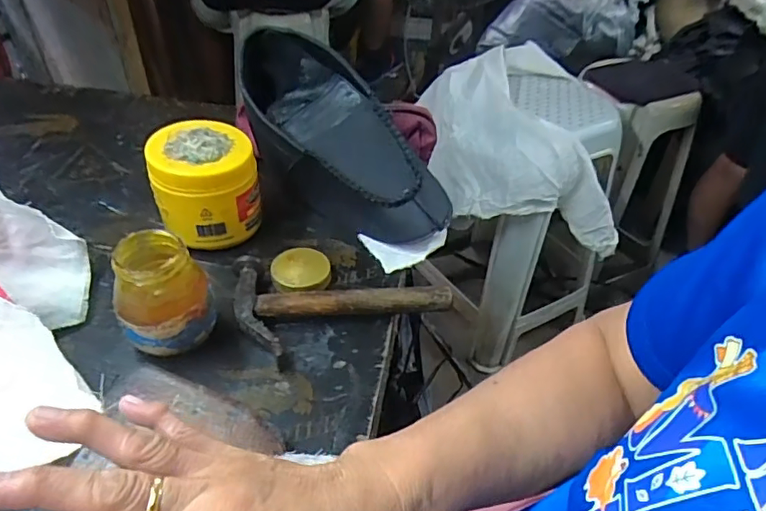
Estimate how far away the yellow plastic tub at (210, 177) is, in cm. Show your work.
Edges: (203, 119), (203, 251)
Actual size ~ 12.7 cm
Size in the image = 251 - 119 = 132 px
Focal length ~ 540 px
Distance = focal length * actual size / size in the image = 540 * 12.7 / 132 = 52.0 cm
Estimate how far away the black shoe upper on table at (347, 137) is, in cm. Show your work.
Edges: (252, 34), (415, 243)
Actual size ~ 28.2 cm
Size in the image = sqrt((415 - 252)**2 + (243 - 34)**2) = 265 px
Distance = focal length * actual size / size in the image = 540 * 28.2 / 265 = 57.5 cm
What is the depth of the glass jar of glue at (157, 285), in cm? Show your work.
Edges: (164, 230), (164, 357)
Actual size ~ 9.8 cm
Size in the image = 357 - 230 = 127 px
Distance = focal length * actual size / size in the image = 540 * 9.8 / 127 = 41.7 cm
